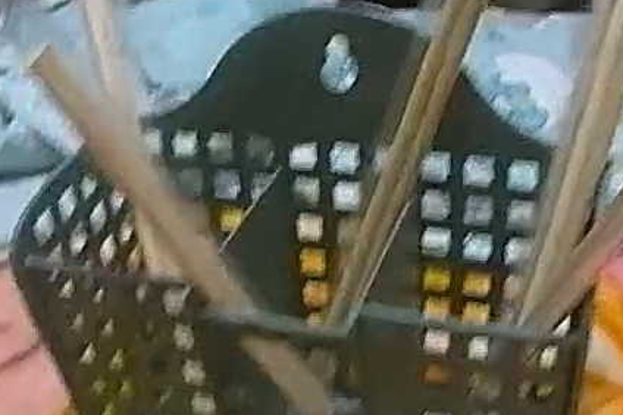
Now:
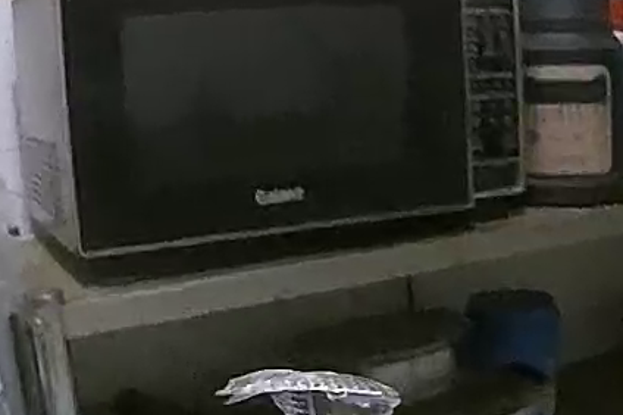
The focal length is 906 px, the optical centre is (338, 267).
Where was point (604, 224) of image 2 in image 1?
out of view
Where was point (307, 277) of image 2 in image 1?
out of view
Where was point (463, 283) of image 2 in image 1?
out of view
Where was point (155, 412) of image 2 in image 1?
out of view
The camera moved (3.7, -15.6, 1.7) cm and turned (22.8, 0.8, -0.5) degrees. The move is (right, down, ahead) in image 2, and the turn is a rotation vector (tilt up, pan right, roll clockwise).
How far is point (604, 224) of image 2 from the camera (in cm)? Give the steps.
Match in image 1: out of view, so can't triangulate
Depth by eye ≈ 98.0 cm
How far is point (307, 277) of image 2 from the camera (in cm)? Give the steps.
Match in image 1: out of view, so can't triangulate
Depth by eye ≈ 82.4 cm
